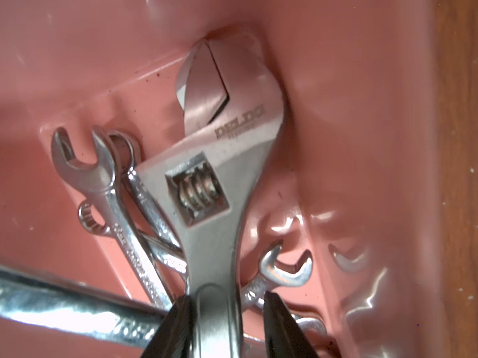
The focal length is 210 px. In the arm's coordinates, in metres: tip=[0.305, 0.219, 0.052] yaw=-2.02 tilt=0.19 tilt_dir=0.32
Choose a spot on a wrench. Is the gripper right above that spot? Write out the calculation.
Wrench: pixel (94, 179)
Where the gripper would land: (233, 308)
Error right in the image ~ -0.077 m
Error up in the image ~ 0.045 m
Image right, in the arm's axes = (cos(yaw), sin(yaw)) = (cos(-2.02), sin(-2.02)) = (-0.434, -0.901)
Image up, in the arm's axes = (-sin(yaw), cos(yaw)) = (0.901, -0.434)
Move = error right * image right + error up * image up = -0.077 * (-0.434, -0.901) + 0.045 * (0.901, -0.434) = (0.074, 0.050) m
Goal = tip + move = (0.305, 0.219) + (0.074, 0.050) = (0.379, 0.269) m
Distance to move = sqrt(0.074**2 + 0.050**2) = 0.089 m
Lined up (within 0.02 m)? 0.089 >= 0.02, so no
